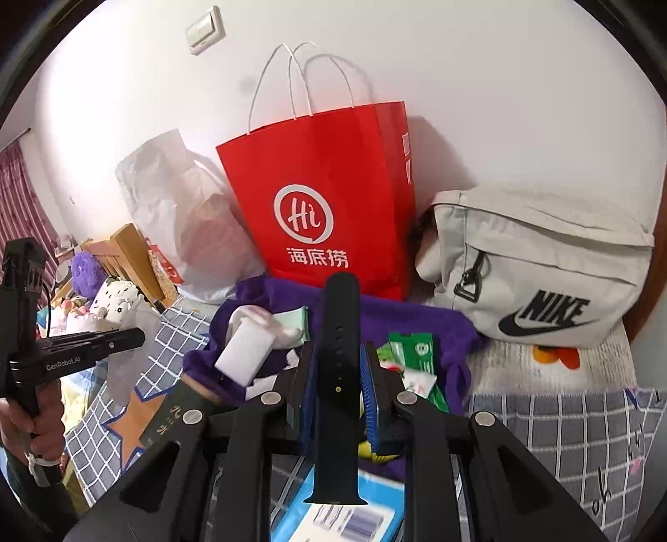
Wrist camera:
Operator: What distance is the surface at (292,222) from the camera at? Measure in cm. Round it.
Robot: 33 cm
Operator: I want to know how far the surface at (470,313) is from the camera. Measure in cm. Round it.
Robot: 28 cm
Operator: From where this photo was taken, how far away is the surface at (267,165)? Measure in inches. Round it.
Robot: 11 in
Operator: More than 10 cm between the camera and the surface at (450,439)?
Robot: no
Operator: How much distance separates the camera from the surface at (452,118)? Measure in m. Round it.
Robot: 0.26 m
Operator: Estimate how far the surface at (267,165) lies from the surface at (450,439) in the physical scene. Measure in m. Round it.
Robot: 0.31 m
